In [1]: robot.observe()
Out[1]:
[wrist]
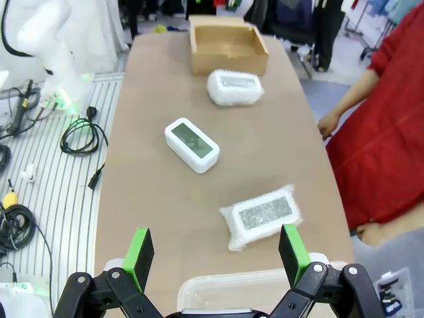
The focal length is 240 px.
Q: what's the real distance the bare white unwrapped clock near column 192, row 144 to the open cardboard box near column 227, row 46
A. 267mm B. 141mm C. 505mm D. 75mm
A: C.
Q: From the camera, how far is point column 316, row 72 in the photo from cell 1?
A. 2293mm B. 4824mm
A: A.
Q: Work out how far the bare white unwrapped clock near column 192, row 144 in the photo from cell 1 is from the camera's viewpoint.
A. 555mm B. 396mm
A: A.
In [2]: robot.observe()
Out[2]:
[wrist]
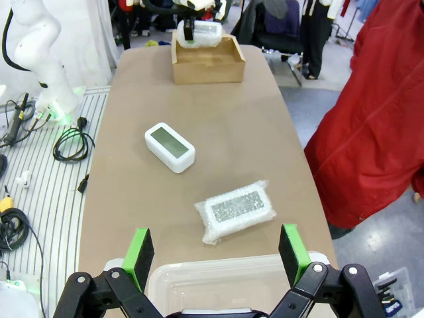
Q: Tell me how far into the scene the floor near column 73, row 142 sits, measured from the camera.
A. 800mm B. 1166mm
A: A.
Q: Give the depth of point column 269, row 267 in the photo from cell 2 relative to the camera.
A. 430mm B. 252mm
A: A.
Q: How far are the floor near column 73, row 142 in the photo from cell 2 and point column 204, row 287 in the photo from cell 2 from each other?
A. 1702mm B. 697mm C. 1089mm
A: B.
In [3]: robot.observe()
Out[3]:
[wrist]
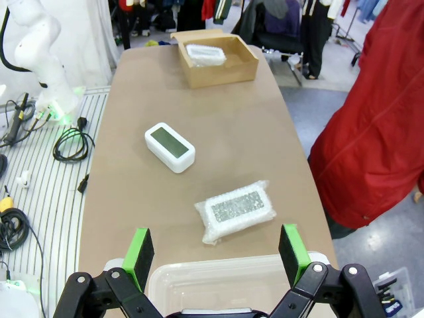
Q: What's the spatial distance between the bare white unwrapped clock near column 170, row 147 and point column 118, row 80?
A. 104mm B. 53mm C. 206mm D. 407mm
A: D.
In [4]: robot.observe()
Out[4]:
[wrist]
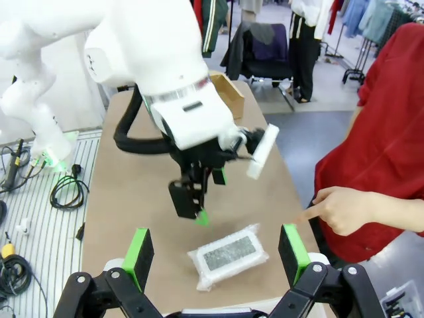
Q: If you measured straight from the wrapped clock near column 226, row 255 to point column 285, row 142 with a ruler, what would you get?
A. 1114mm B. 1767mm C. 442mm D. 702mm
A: B.
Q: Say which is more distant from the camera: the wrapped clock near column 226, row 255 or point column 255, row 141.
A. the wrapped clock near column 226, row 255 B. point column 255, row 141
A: A.
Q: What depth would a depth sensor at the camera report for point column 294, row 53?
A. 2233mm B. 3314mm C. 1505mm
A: A.
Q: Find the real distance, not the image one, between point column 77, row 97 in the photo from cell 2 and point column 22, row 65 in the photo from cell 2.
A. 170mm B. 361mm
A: B.
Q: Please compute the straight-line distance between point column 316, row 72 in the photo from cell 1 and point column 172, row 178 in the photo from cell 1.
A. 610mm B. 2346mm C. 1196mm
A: B.
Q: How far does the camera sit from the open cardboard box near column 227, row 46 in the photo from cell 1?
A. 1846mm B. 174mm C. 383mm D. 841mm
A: D.
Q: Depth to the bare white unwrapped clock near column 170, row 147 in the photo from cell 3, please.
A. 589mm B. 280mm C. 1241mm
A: A.
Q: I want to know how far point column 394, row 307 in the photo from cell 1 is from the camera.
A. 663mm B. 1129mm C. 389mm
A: B.
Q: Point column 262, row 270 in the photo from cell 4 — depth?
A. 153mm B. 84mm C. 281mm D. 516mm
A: D.
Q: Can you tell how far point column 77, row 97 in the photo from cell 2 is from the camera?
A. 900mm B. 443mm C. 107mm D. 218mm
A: A.
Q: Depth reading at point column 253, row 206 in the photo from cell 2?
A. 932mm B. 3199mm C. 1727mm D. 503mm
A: D.
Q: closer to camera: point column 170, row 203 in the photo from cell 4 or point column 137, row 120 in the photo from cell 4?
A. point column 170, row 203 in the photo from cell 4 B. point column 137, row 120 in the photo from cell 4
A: A.
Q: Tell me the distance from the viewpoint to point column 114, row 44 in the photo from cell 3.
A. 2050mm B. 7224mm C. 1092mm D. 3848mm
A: A.
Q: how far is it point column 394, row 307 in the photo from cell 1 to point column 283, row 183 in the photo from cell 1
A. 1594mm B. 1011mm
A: A.
